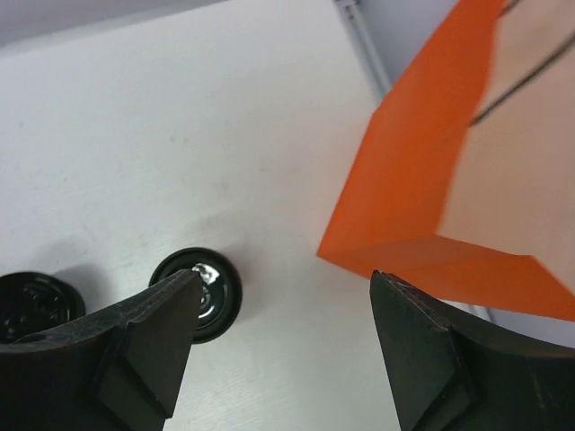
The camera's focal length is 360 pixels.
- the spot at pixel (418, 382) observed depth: 93 mm.
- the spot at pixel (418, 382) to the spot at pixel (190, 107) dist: 440 mm.
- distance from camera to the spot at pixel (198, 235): 435 mm.
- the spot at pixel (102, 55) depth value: 458 mm.
